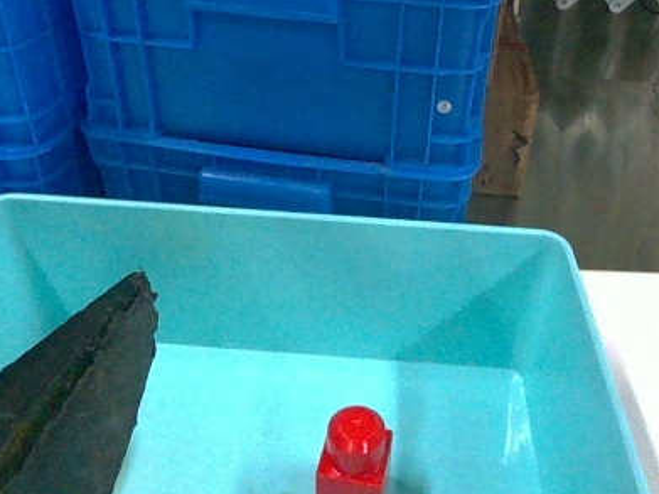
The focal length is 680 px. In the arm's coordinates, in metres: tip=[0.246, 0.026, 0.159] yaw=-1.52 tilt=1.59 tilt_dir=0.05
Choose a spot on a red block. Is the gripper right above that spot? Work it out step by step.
Red block: at (356, 467)
Spot straight below the gripper: below the image
Error right in the image: about -0.011 m
Error up in the image: about 0.115 m
Image right, in the arm's axes = (cos(yaw), sin(yaw)) = (cos(-1.52), sin(-1.52)) = (0.051, -0.999)
Image up, in the arm's axes = (-sin(yaw), cos(yaw)) = (0.999, 0.051)
Move = error right * image right + error up * image up = -0.011 * (0.051, -0.999) + 0.115 * (0.999, 0.051) = (0.114, 0.017) m
Target = tip + move = (0.246, 0.026) + (0.114, 0.017) = (0.360, 0.043) m
Distance to move = sqrt(0.114^2 + 0.017^2) = 0.115 m
Lined up (within 0.02 m)? 0.115 >= 0.02, so no
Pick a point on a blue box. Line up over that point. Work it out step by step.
Blue box: at (248, 268)
Spot straight below the gripper: below the image
Error right in the image: about -0.075 m
Error up in the image: about 0.220 m
Image right, in the arm's axes = (cos(yaw), sin(yaw)) = (cos(-1.52), sin(-1.52)) = (0.051, -0.999)
Image up, in the arm's axes = (-sin(yaw), cos(yaw)) = (0.999, 0.051)
Move = error right * image right + error up * image up = -0.075 * (0.051, -0.999) + 0.220 * (0.999, 0.051) = (0.216, 0.086) m
Target = tip + move = (0.246, 0.026) + (0.216, 0.086) = (0.462, 0.112) m
Distance to move = sqrt(0.216^2 + 0.086^2) = 0.232 m
Lined up before moving (within 0.02 m)? 0.232 >= 0.02, so no
